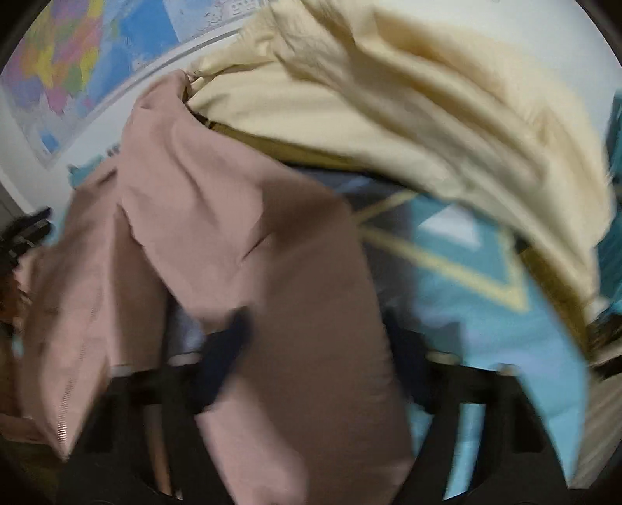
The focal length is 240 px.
(1) which one is more distant the surface at (215, 122) or the surface at (252, 375)
A. the surface at (252, 375)
B. the surface at (215, 122)
Solution: B.
(2) which one closer to camera, the surface at (283, 408) or the cream garment seen at (388, 97)?
A. the surface at (283, 408)
B. the cream garment seen at (388, 97)
Solution: A.
(3) What is the distance between the camera and the turquoise cover seen at (485, 292)?
A. 12.5 centimeters
B. 22.4 centimeters
Solution: A.
(4) Report the depth value at the pink jacket seen at (279, 279).
A. 10.8 centimeters
B. 4.9 centimeters
Solution: A.
(5) Estimate the distance from the camera to the surface at (291, 325).
A. 9.6 centimeters
B. 18.9 centimeters
Solution: A.
(6) Depth-wise, how much farther is the surface at (420, 315) than the surface at (263, 375)?
A. 4.5 centimeters
B. 11.5 centimeters
C. 7.2 centimeters
D. 18.6 centimeters
Solution: A.
(7) What is the true 3D distance from the turquoise cover seen at (485, 292) to the cream garment seen at (388, 97)?
A. 19.7 centimeters
B. 9.2 centimeters
C. 13.5 centimeters
D. 6.3 centimeters
Solution: C.
